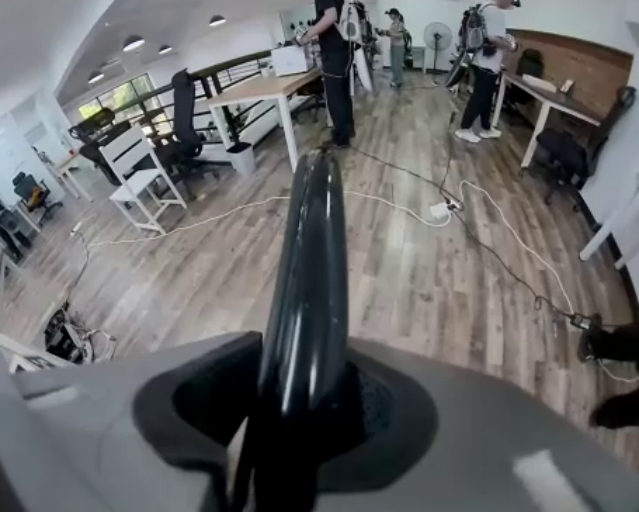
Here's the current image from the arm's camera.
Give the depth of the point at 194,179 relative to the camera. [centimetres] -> 201.3 cm
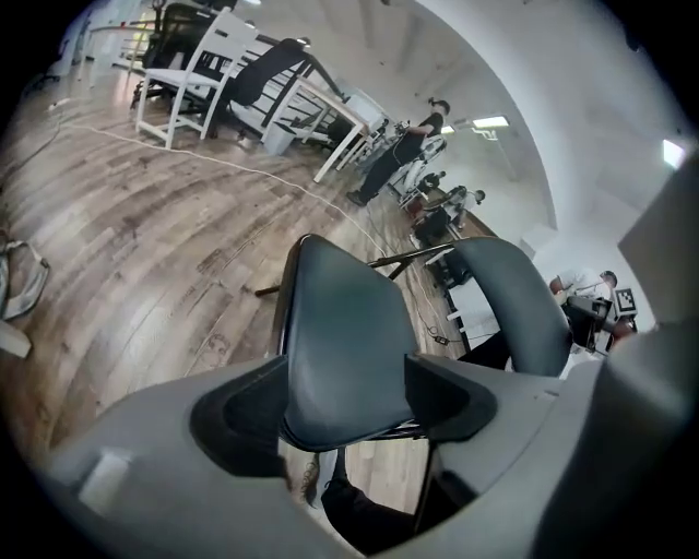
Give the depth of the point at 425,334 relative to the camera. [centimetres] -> 142.8 cm
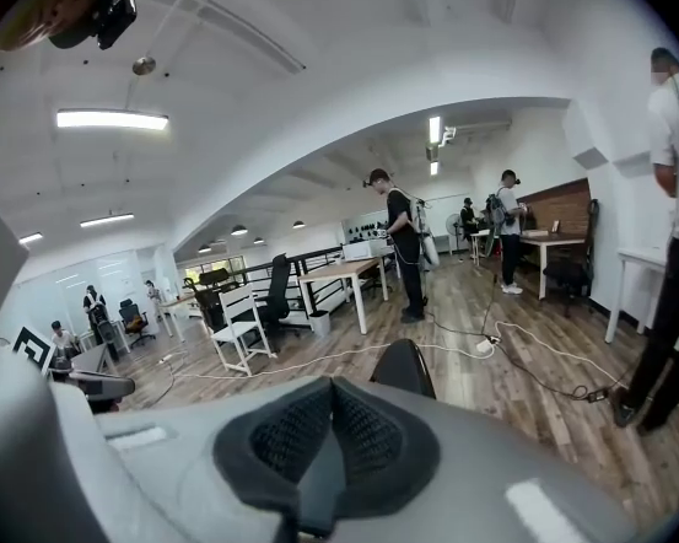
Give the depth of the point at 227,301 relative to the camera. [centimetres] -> 149.1 cm
